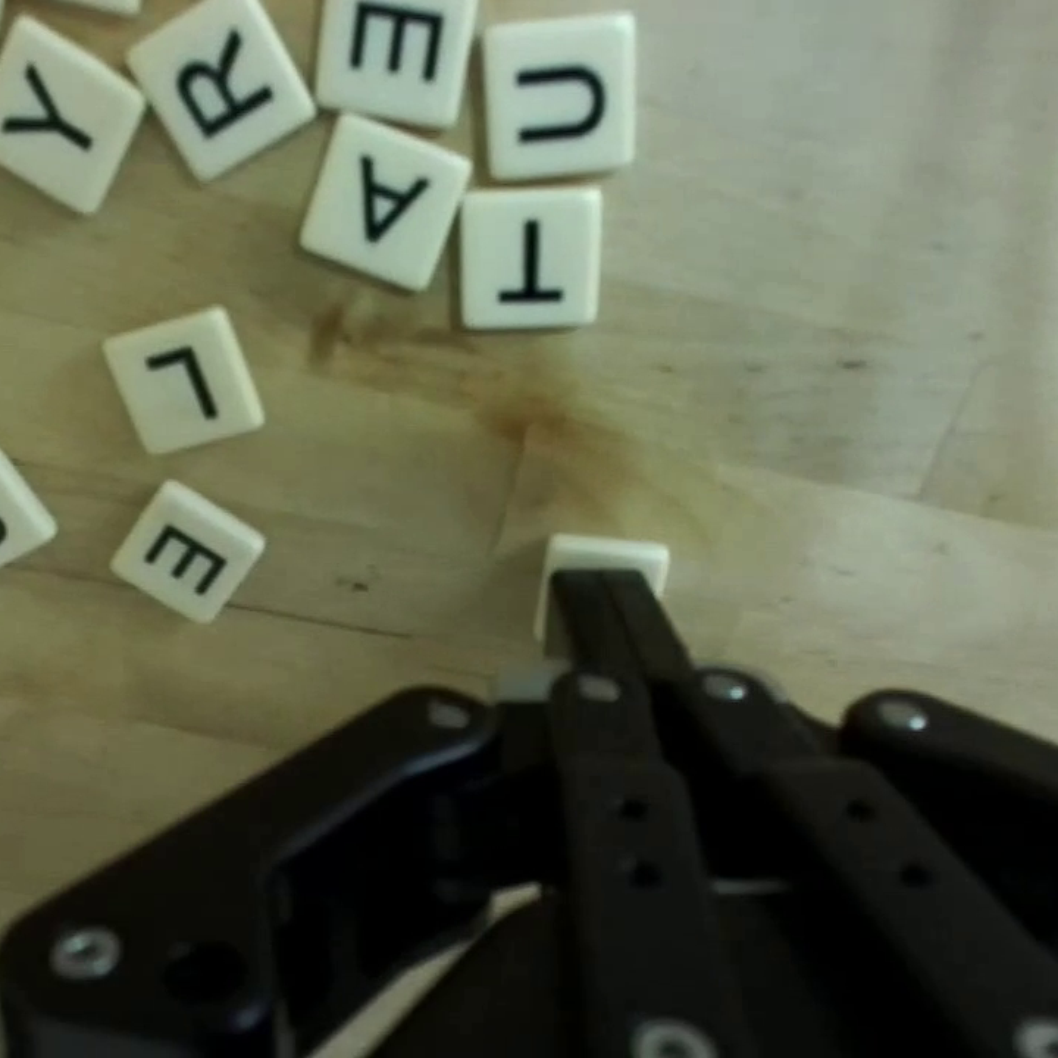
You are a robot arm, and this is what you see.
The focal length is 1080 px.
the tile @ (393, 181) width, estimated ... 0.02 meters
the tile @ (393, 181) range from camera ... 0.14 meters
